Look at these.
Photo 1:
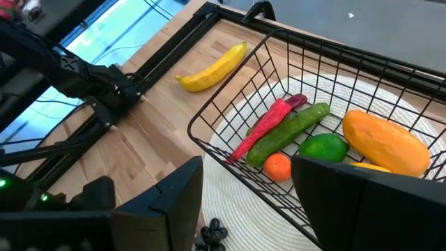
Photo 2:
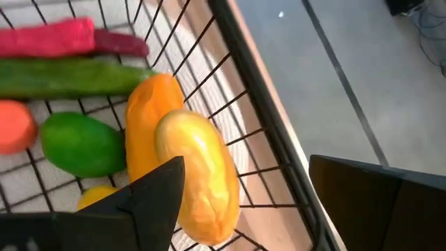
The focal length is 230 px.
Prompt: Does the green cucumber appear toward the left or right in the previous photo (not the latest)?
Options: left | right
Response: right

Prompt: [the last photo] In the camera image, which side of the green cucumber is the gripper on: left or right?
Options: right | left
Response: right

